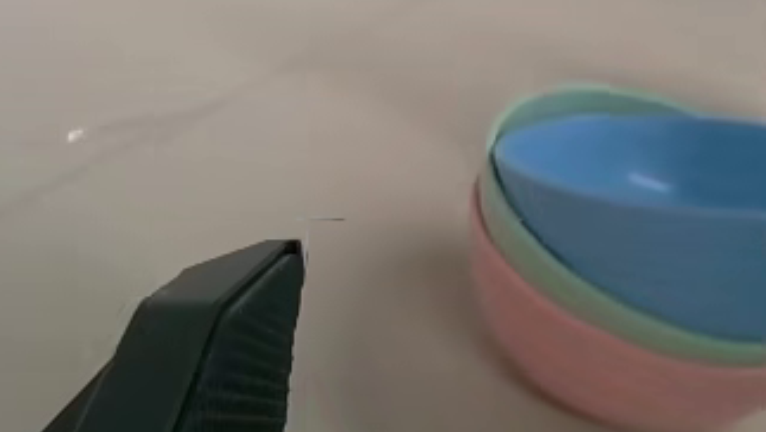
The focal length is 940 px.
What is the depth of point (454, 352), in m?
0.323
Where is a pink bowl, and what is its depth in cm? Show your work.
Position in the image: (629, 385)
Opposite edges: (474, 278), (745, 416)
Size in pixels = √((745 − 474)² + (416 − 278)²) = 304 px
Actual size ≈ 9.1 cm
Distance = focal length × actual size ÷ size in pixels = 940 × 9.1 ÷ 304 = 28.1 cm
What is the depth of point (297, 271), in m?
0.100
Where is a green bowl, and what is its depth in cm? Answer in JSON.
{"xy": [518, 243], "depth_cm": 27.4}
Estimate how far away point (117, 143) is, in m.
0.398
